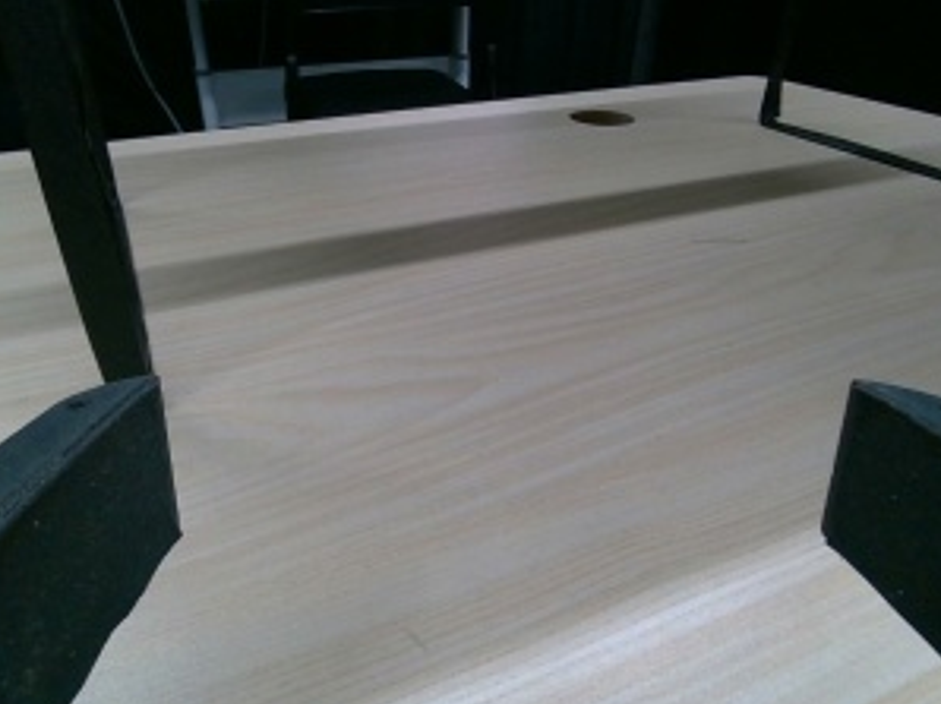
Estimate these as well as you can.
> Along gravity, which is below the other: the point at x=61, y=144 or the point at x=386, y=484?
the point at x=386, y=484
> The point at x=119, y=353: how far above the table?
25 millimeters
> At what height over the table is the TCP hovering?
62 millimeters
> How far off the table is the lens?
131 millimeters
